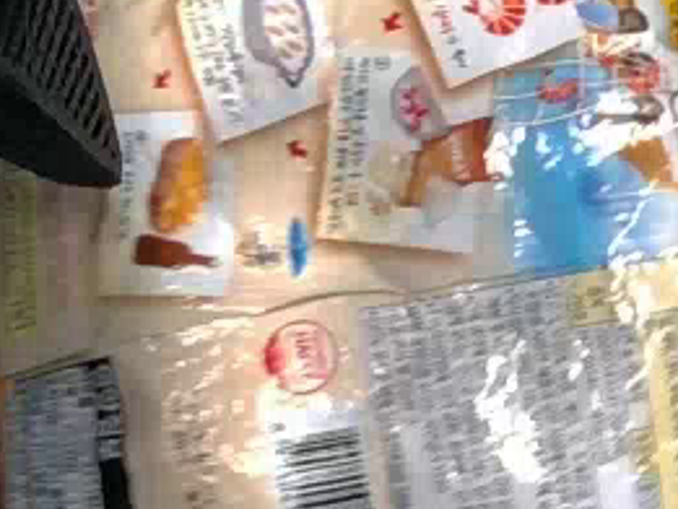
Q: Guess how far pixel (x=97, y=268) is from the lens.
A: Around 0.23 metres.
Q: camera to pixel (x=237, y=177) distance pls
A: Around 0.23 metres.
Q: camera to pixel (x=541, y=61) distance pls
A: Around 0.21 metres.
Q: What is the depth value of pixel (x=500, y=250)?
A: Around 0.21 metres.
